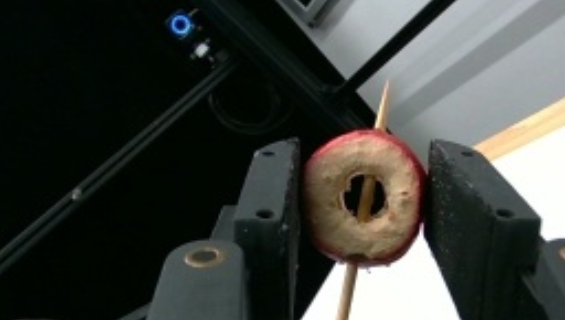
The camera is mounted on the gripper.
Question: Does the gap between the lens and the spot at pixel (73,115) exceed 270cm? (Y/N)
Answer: N

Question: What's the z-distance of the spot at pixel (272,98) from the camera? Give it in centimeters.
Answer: 154.8cm

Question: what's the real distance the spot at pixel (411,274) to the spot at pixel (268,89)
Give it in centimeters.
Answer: 120.1cm

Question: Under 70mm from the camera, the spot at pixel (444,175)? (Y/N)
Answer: N

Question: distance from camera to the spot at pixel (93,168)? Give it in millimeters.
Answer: 1228mm

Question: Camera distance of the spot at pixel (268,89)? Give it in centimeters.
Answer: 154.6cm

